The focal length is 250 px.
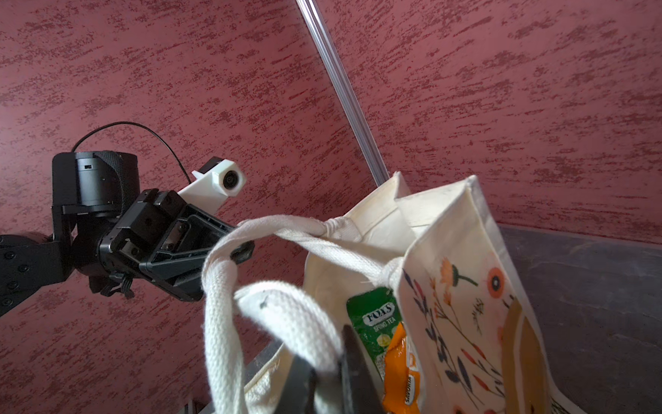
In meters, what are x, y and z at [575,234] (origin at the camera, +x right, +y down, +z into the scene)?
(0.440, 0.045, 0.473)

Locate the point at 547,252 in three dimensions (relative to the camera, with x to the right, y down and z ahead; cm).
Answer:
(38.6, 7.5, 47.0)

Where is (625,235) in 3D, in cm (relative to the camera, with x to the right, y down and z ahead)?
(48.9, 4.3, 43.8)

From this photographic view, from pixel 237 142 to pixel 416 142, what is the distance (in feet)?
1.459

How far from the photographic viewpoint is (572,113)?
394 mm

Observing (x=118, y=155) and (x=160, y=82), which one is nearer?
(x=118, y=155)

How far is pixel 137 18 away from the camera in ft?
1.555

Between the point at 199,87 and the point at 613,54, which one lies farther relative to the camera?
the point at 199,87

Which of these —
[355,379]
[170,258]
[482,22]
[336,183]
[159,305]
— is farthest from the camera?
[336,183]

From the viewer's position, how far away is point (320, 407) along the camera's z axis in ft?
0.245

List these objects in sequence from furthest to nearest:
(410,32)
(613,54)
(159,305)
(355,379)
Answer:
1. (159,305)
2. (410,32)
3. (613,54)
4. (355,379)

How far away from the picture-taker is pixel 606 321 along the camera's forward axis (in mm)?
353

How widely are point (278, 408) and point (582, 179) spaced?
1.897 ft

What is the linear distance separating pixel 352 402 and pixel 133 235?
0.229 m

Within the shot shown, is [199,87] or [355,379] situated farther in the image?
[199,87]

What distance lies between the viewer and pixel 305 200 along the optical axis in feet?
2.298

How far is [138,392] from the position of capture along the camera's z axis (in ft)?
1.760

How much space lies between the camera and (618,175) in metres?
0.397

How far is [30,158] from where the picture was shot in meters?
0.419

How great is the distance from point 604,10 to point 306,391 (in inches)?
19.70

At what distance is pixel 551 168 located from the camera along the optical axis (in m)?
0.461

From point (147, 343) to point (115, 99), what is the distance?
0.467 m
